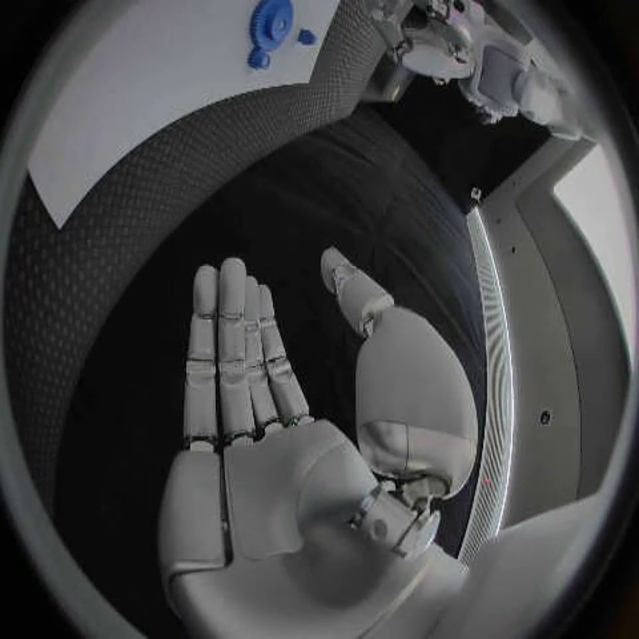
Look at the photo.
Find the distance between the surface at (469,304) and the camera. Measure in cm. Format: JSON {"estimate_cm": 107}
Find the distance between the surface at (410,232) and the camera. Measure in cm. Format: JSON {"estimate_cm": 99}
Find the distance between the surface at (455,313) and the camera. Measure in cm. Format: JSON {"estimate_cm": 94}
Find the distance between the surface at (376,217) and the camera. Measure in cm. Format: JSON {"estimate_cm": 89}
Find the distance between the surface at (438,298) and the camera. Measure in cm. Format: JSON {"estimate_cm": 90}
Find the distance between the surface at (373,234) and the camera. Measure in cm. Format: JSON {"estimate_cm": 83}
